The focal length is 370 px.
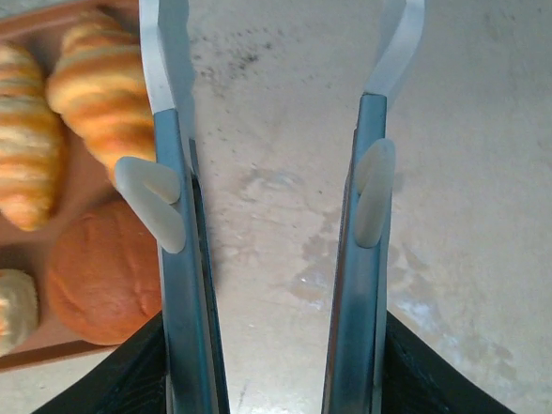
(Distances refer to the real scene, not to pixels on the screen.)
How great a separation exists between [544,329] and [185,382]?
0.896 feet

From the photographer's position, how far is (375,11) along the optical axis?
277 mm

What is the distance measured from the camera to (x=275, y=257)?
10.56 inches

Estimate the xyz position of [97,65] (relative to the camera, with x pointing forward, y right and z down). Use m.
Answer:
(0.234, -0.117, -0.093)

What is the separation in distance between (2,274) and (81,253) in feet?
0.243

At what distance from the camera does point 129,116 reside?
241 mm

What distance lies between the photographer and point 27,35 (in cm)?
28.9

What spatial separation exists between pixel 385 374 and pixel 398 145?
218 millimetres

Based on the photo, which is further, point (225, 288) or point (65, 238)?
point (225, 288)

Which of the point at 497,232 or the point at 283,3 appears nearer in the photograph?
the point at 497,232

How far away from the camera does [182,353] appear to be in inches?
2.95

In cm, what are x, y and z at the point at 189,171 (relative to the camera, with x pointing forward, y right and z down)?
(9.0, -2.1, -0.9)

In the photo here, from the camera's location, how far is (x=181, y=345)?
0.075 metres

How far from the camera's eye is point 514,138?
0.866 feet

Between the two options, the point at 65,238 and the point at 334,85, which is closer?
the point at 65,238

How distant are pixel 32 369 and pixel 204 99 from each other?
0.243 metres

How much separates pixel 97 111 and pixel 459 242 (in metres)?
0.263

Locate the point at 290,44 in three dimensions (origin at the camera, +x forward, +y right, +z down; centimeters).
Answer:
(28.0, 1.1, -12.5)

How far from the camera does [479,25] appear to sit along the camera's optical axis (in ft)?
0.891

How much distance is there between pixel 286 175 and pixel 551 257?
19.2 centimetres

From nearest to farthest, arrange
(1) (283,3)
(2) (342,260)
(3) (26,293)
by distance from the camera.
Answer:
1. (2) (342,260)
2. (3) (26,293)
3. (1) (283,3)

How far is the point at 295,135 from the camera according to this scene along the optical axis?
0.274m

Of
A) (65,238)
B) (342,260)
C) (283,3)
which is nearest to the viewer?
(342,260)
